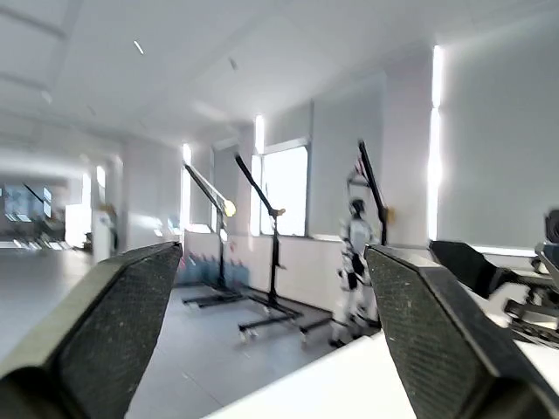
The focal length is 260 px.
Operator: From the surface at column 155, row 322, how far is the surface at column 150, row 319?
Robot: I'd say 0.5 cm.
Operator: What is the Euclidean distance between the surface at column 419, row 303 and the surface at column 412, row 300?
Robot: Roughly 0.3 cm.
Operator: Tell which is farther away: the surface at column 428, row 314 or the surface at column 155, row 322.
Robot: The surface at column 155, row 322, it's more distant.
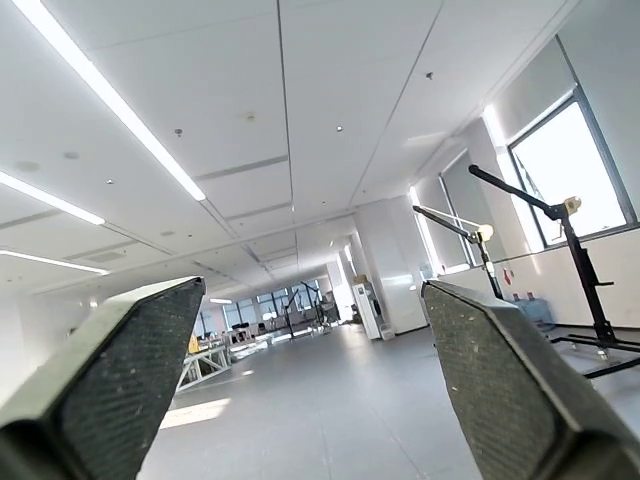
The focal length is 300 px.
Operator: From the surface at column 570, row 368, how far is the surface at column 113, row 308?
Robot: I'd say 12.7 cm.
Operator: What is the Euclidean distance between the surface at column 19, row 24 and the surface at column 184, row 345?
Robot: Roughly 218.4 cm.
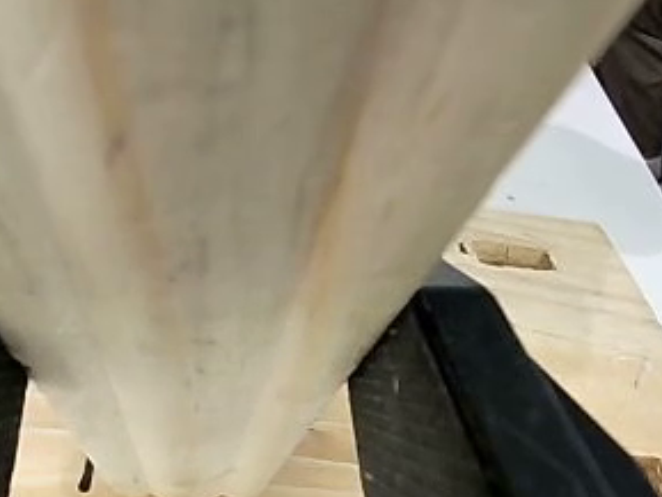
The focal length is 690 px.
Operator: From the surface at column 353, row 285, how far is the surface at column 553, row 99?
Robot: I'd say 2.6 cm.
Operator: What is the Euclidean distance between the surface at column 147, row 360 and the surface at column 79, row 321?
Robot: Roughly 0.9 cm.
